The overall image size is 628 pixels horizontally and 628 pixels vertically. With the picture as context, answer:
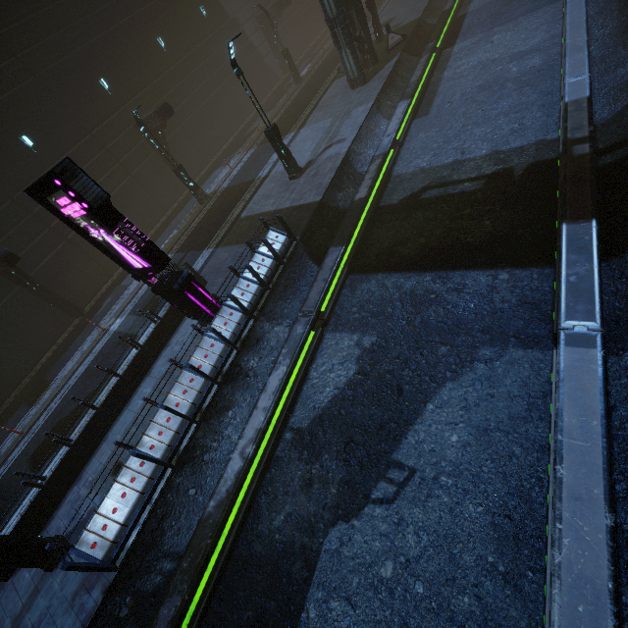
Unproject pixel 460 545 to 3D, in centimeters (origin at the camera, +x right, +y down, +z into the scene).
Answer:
(261, 411, 558)

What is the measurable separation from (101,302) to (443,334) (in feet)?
61.3

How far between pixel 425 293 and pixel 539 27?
16480 mm

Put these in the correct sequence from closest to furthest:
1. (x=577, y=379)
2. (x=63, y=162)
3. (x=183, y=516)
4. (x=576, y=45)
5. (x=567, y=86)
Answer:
(x=577, y=379)
(x=63, y=162)
(x=183, y=516)
(x=567, y=86)
(x=576, y=45)

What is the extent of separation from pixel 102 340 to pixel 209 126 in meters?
19.7

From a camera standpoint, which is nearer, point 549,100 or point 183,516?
point 183,516

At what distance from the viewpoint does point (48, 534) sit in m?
9.06

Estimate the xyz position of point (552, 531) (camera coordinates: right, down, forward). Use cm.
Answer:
(354, 322, 465)

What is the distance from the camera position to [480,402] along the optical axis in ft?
22.2

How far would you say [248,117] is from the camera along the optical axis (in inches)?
1121

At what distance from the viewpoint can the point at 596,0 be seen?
45.8ft

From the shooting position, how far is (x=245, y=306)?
34.5 feet

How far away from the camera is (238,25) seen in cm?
2720

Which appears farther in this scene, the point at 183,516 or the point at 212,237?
the point at 212,237

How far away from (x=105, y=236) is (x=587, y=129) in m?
13.9

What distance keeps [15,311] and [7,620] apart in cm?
1400

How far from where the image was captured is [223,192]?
1950cm

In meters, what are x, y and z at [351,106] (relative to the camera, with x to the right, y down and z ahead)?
(2.14, -11.76, 17.80)

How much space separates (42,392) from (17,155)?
1235cm

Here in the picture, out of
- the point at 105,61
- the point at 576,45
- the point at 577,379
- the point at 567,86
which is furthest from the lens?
the point at 105,61

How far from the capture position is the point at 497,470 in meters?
5.95

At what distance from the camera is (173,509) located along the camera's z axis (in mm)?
8086

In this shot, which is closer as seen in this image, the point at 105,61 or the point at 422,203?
the point at 422,203
